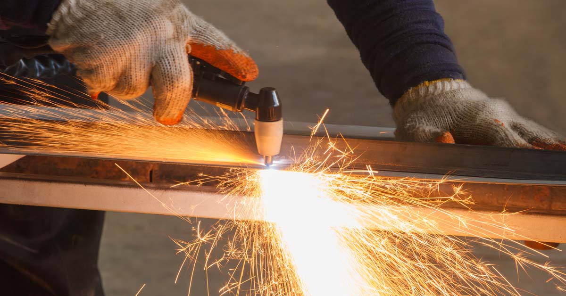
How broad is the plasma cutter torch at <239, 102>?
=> Approximately 33 millimeters.
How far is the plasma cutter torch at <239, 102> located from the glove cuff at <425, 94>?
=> Approximately 229 millimeters.
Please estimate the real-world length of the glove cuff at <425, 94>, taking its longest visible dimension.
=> Approximately 83 millimeters.
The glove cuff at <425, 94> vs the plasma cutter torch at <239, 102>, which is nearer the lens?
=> The plasma cutter torch.
